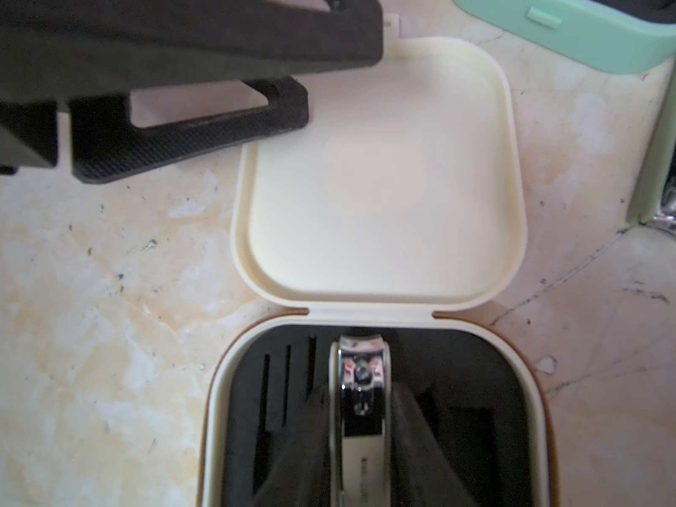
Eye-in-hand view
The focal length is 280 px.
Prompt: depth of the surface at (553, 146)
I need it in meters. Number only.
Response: 0.112

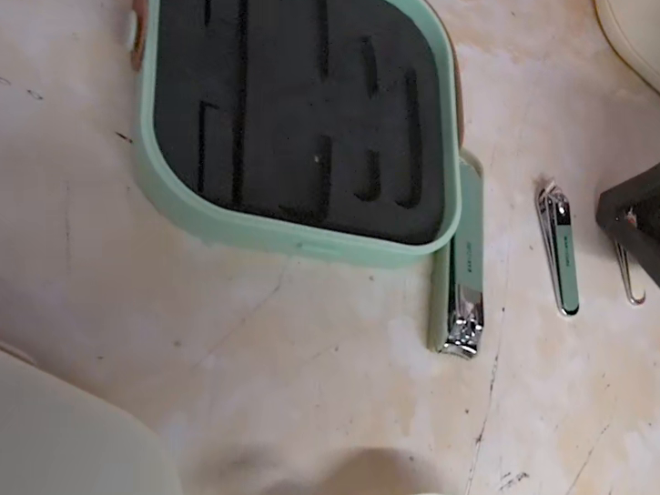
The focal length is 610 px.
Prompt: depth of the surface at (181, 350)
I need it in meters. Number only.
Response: 0.197

